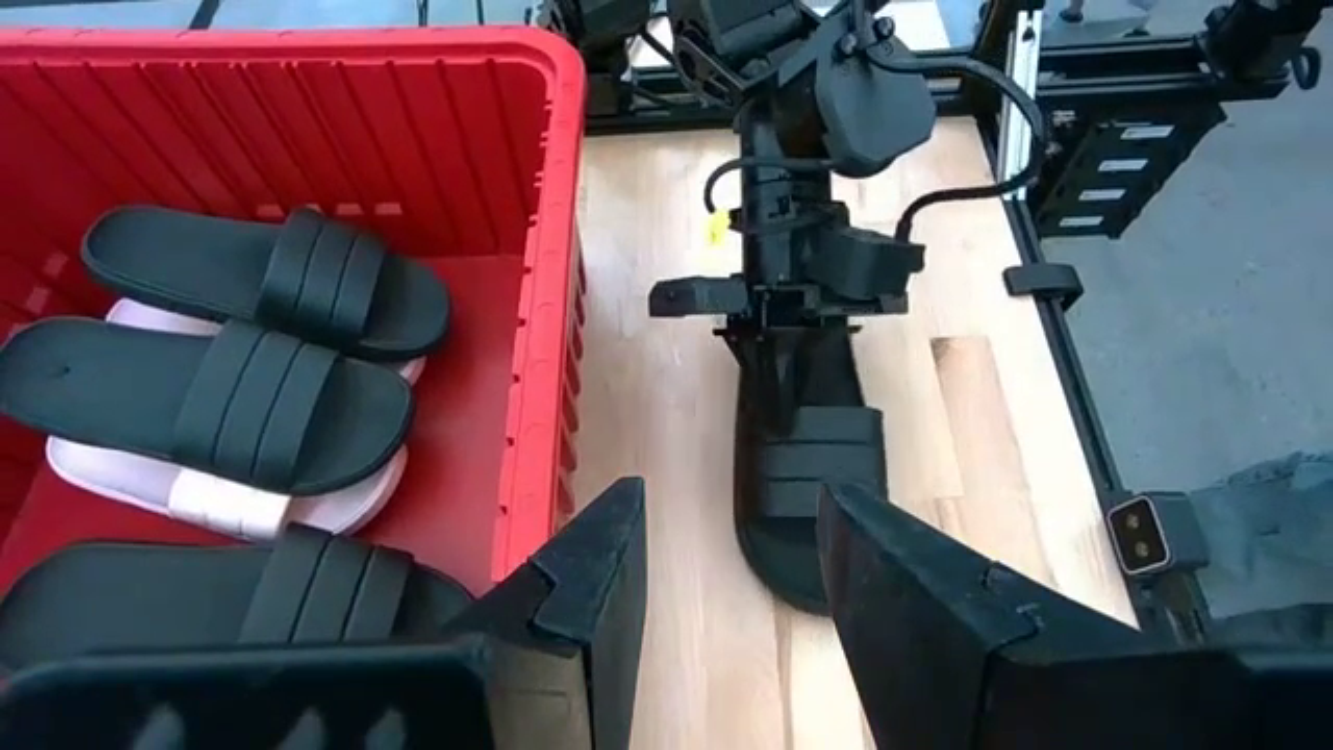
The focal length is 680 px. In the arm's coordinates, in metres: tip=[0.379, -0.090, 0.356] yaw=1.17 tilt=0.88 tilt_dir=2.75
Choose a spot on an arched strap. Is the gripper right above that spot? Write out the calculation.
Arched strap: pixel (253, 396)
Spot straight below the gripper: (699, 703)
Error right in the image ≈ -0.268 m
Error up in the image ≈ 0.158 m
Image right, in the arm's axes = (cos(yaw), sin(yaw)) = (cos(1.17), sin(1.17)) = (0.390, 0.921)
Image up, in the arm's axes = (-sin(yaw), cos(yaw)) = (-0.921, 0.390)
Move = error right × image right + error up × image up = -0.268 × (0.390, 0.921) + 0.158 × (-0.921, 0.390) = (-0.250, -0.185) m
Target = tip + move = (0.379, -0.090) + (-0.250, -0.185) = (0.129, -0.275) m
Length of the move = √((-0.250)² + (-0.185)²) = 0.311 m
Lined up (within 0.02 m)? 0.311 ≥ 0.02, so no
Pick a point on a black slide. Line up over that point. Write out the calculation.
Black slide: pixel (303, 273)
Spot straight below the gripper: (699, 703)
Error right in the image ≈ -0.258 m
Error up in the image ≈ 0.247 m
Image right, in the arm's axes = (cos(yaw), sin(yaw)) = (cos(1.17), sin(1.17)) = (0.390, 0.921)
Image up, in the arm's axes = (-sin(yaw), cos(yaw)) = (-0.921, 0.390)
Move = error right × image right + error up × image up = -0.258 × (0.390, 0.921) + 0.247 × (-0.921, 0.390) = (-0.328, -0.141) m
Target = tip + move = (0.379, -0.090) + (-0.328, -0.141) = (0.051, -0.231) m
Length of the move = √((-0.328)² + (-0.141)²) = 0.357 m
Lined up to begin with (within 0.02 m)? 0.357 ≥ 0.02, so no
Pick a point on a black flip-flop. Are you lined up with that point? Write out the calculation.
Black flip-flop: pixel (317, 590)
Spot straight below the gripper: (699, 703)
Error right in the image ≈ -0.211 m
Error up in the image ≈ 0.049 m
Image right, in the arm's axes = (cos(yaw), sin(yaw)) = (cos(1.17), sin(1.17)) = (0.390, 0.921)
Image up, in the arm's axes = (-sin(yaw), cos(yaw)) = (-0.921, 0.390)
Move = error right × image right + error up × image up = -0.211 × (0.390, 0.921) + 0.049 × (-0.921, 0.390) = (-0.127, -0.175) m
Target = tip + move = (0.379, -0.090) + (-0.127, -0.175) = (0.252, -0.265) m
Length of the move = √((-0.127)² + (-0.175)²) = 0.216 m
Lined up (within 0.02 m)? 0.216 ≥ 0.02, so no
